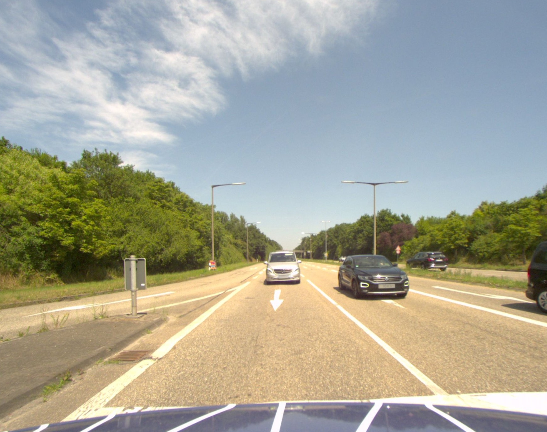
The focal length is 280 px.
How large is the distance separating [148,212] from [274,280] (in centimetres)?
1668

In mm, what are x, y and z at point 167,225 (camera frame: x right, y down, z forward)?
(-9133, 936, 25098)

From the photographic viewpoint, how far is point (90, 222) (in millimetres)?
18143

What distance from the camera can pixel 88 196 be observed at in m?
19.9

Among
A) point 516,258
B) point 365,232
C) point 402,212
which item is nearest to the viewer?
point 516,258

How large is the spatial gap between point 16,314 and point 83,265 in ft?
41.5

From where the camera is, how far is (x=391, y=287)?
9.08 metres

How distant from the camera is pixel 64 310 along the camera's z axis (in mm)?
9371

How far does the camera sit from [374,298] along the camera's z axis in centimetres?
1012

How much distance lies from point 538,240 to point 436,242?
14488 millimetres

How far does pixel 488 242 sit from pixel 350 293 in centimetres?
3294

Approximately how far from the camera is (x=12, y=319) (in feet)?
26.6

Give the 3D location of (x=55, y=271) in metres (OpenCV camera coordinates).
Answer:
(-13.83, 3.59, 18.23)

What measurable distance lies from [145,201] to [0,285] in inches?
522

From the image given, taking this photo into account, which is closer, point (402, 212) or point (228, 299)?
point (228, 299)

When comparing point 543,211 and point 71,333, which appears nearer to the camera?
point 71,333

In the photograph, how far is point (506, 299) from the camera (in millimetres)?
9087

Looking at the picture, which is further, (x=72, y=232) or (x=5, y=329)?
(x=72, y=232)

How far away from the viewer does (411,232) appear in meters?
57.1

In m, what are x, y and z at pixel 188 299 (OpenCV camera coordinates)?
(-3.41, 3.37, 11.13)

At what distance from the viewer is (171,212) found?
94.7ft

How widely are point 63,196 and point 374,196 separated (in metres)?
25.7

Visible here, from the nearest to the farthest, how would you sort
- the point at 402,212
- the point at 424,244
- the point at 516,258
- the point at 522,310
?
the point at 522,310 → the point at 516,258 → the point at 424,244 → the point at 402,212
